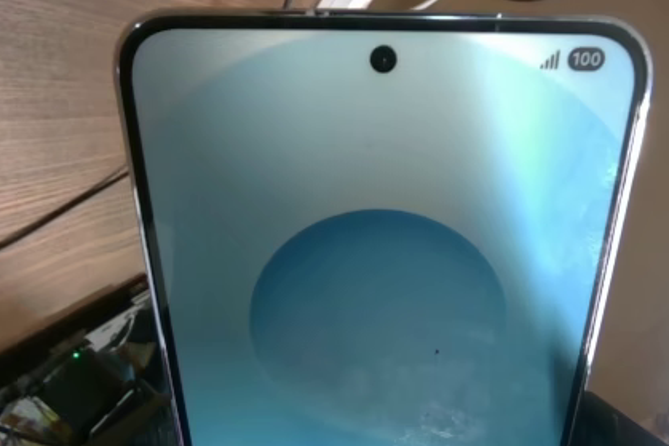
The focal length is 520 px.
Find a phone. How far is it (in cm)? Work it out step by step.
Pixel: (383, 159)
Endpoints: (147, 266), (612, 266)
Apparent span = 612 - 147 = 465 px
Physical span: about 7.1 cm
Distance = focal length * physical span / apparent span = 520 * 7.1 / 465 = 7.9 cm
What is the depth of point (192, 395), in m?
0.086
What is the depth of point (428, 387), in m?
0.086
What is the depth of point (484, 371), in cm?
8.5
